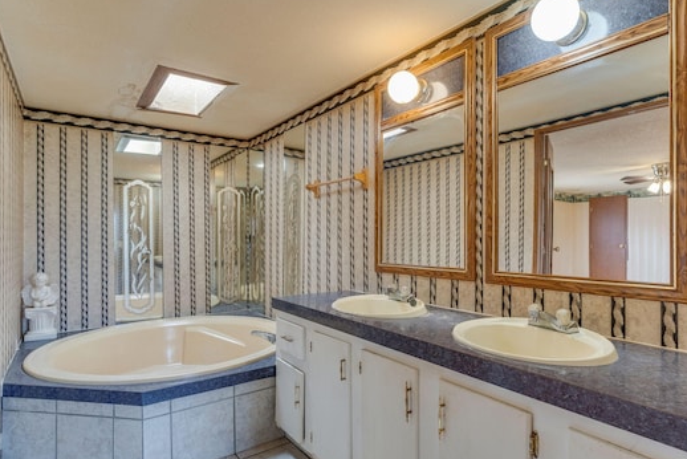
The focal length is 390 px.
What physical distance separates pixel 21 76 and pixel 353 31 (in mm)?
2052

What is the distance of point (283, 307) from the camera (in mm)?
2065

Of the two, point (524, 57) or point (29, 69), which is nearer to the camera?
point (524, 57)

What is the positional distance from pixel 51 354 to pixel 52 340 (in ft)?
1.56

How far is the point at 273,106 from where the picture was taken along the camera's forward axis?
9.54 ft

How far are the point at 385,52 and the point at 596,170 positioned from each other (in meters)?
1.22

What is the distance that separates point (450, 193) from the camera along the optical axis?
183 cm

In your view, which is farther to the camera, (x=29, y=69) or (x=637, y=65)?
(x=29, y=69)

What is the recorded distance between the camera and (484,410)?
42.9 inches

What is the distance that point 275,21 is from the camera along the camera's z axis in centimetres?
181

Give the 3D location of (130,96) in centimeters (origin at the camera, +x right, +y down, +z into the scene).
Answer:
(-145, -91, 273)

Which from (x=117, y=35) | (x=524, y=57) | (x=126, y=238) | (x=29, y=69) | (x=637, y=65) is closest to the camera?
(x=637, y=65)

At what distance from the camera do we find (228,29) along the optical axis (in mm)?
1879

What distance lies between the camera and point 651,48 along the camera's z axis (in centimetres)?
122

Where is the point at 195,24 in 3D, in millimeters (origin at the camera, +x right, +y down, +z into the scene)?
(-676, -937, 1836)

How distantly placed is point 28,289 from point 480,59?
3.39 metres

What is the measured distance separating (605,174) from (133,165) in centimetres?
348

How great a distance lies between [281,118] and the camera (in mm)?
3198

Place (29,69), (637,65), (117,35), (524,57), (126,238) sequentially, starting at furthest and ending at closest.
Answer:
1. (126,238)
2. (29,69)
3. (117,35)
4. (524,57)
5. (637,65)

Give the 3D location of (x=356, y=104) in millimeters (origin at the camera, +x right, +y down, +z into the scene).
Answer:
(83, -786, 2475)

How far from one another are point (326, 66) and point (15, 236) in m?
2.25

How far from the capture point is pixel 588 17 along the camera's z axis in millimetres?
1372

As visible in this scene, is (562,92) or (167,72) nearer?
(562,92)
